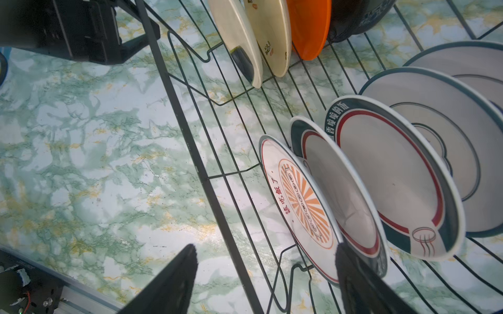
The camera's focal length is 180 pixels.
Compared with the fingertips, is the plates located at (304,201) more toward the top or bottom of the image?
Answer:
Top
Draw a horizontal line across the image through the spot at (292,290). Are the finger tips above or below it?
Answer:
Above
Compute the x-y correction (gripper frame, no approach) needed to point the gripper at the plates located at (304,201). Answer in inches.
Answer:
Right by 1.7in / down by 1.3in
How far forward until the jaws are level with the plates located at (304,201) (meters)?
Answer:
~0.079m
